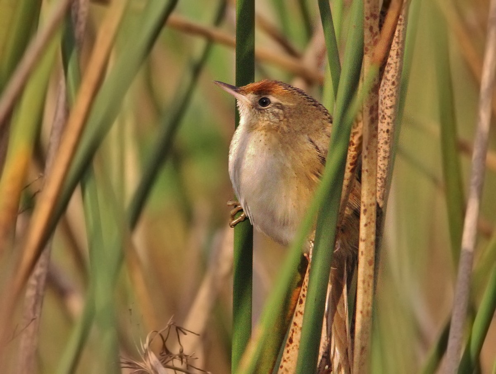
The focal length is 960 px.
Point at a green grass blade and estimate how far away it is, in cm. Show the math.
Location: (140, 194)
Edge pixels: (63, 373), (223, 0)
Size in pixels = sqrt((223 - 63)^2 + (373 - 0)^2) = 406 px
Actual size ≈ 14.1 cm
Depth = focal length * actual size / size in pixels = 960 * 14.1 / 406 = 33.3 cm
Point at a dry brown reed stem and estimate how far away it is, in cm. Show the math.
Location: (260, 51)
Edge pixels: (169, 17), (322, 77)
Size in pixels = sqrt((322 - 169)^2 + (77 - 17)^2) = 164 px
Actual size ≈ 7.4 cm
Depth = focal length * actual size / size in pixels = 960 * 7.4 / 164 = 43.3 cm
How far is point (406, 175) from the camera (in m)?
0.418
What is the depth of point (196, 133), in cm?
49.3
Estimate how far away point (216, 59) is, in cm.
45.7
